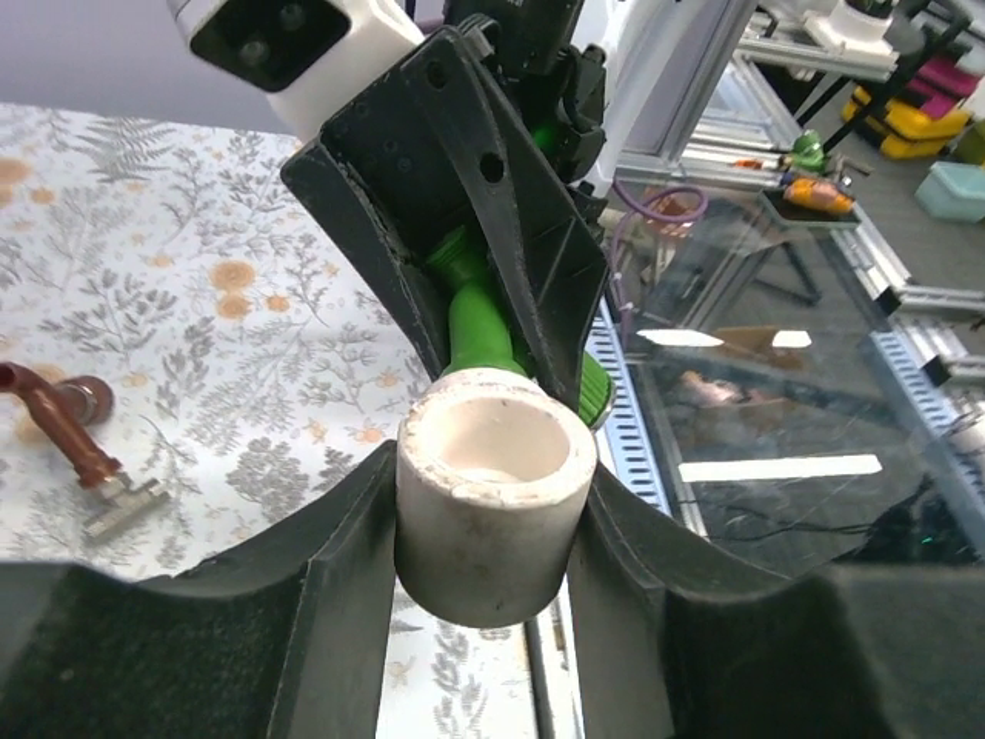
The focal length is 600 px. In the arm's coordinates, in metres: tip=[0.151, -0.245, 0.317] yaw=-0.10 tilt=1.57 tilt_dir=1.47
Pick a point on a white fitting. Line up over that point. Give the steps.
White fitting: at (497, 461)
Where the gripper would land: (409, 708)
Offset right in the picture ≈ -0.002 m
Offset up in the picture ≈ -0.025 m (measured parallel to the ground, though from here the point appears above the landing spot)
Picture right, in the arm's axes = (cos(yaw), sin(yaw)) = (cos(-0.10), sin(-0.10)) = (0.995, -0.100)
Picture up, in the arm's axes = (-sin(yaw), cos(yaw)) = (0.100, 0.995)
Move = offset right · picture right + offset up · picture up = -0.002 · (0.995, -0.100) + (-0.025) · (0.100, 0.995) = (-0.004, -0.025) m
Target = tip + move = (0.151, -0.245) + (-0.004, -0.025) = (0.147, -0.270) m
Distance to move = √((-0.004)² + (-0.025)²) = 0.025 m
Lined up to begin with (within 0.02 m)? 0.025 ≥ 0.02, so no
